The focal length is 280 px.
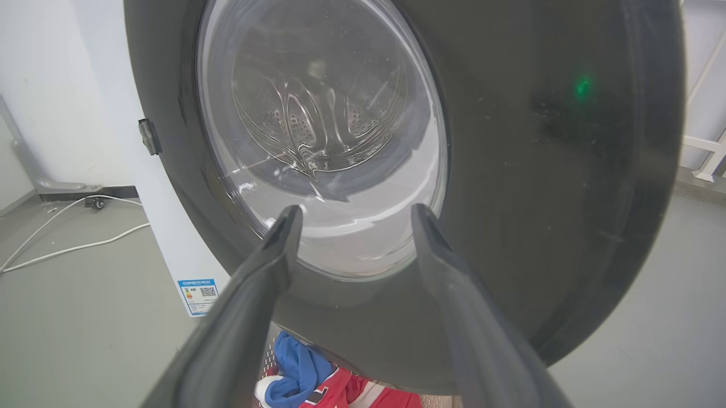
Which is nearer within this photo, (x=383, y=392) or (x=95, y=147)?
(x=383, y=392)

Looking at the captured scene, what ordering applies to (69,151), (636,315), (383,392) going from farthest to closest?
(69,151) → (636,315) → (383,392)

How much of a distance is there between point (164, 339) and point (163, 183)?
381mm

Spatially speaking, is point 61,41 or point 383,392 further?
point 61,41

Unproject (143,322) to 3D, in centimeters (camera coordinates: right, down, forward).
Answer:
(-49.3, 28.5, 61.4)

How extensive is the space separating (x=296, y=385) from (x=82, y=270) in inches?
30.39

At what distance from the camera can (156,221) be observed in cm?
46.2

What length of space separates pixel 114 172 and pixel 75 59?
38.7cm

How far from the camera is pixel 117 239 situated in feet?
2.792

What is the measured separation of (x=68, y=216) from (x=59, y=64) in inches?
19.99

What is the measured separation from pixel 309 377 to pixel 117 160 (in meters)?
1.064

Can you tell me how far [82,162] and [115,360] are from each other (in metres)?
0.782

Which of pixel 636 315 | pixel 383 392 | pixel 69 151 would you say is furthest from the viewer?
pixel 69 151

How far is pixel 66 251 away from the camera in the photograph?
79.3 centimetres

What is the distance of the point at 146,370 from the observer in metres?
0.524

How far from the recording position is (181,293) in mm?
554

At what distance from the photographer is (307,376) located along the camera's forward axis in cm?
38.7

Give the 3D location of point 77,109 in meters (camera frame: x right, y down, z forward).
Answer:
(-0.919, -0.285, 0.860)

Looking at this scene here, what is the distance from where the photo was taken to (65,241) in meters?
0.829

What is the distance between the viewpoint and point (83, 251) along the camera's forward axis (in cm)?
79.9

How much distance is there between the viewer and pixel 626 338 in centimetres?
62.9

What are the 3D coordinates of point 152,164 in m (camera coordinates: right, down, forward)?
(-0.309, -0.049, 0.406)
